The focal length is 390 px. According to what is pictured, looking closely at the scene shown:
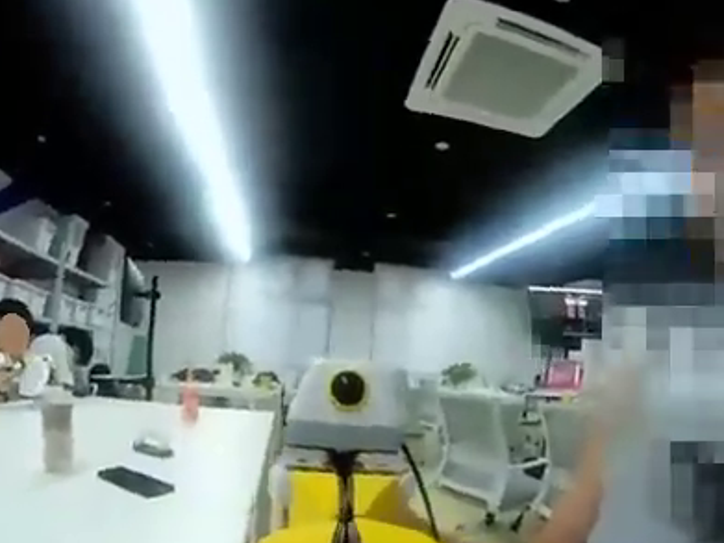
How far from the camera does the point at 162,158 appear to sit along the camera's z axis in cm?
300.5

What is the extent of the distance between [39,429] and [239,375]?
288.4cm

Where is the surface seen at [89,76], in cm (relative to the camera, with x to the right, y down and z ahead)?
(-173.8, -138.1, 186.4)

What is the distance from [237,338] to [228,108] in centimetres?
323.5

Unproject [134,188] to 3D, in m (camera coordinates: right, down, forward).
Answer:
(-2.280, -0.940, 3.434)

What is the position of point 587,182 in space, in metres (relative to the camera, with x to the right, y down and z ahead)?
(1.901, -0.838, 2.883)

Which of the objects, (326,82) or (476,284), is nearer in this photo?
(326,82)

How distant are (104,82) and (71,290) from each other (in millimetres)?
2700

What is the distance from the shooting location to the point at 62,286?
9.732 ft

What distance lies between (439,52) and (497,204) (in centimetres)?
213.4

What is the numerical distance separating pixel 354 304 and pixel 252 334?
55.04 inches

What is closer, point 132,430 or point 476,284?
point 132,430

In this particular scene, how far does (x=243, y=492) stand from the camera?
63.6 cm

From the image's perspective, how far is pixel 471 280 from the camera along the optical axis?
531.6cm

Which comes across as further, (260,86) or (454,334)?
(454,334)

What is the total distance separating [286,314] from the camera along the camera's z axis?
16.582 ft

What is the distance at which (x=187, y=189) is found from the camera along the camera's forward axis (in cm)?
361.1

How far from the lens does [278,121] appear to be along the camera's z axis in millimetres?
2674

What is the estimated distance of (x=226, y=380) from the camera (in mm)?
3395

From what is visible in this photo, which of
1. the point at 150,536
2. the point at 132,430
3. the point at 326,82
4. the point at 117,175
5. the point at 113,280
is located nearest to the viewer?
the point at 150,536

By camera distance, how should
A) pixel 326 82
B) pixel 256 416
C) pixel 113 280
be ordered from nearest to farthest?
pixel 256 416, pixel 326 82, pixel 113 280

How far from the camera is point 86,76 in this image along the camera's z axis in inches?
72.96

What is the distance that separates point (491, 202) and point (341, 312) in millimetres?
2439
